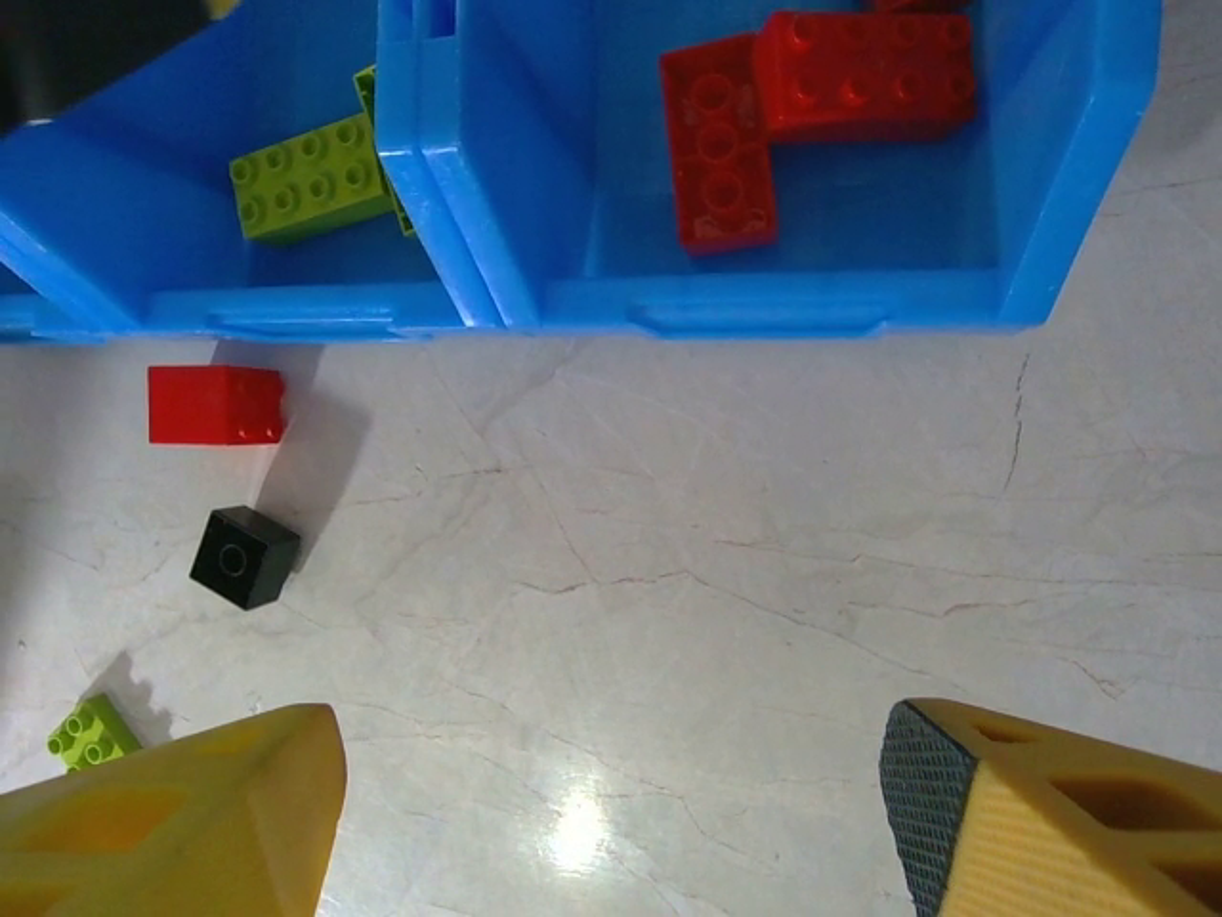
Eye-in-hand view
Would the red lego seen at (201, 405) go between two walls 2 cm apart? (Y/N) N
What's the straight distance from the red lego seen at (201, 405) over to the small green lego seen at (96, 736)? 17.4 cm
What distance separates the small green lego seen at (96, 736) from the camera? 34.3 cm
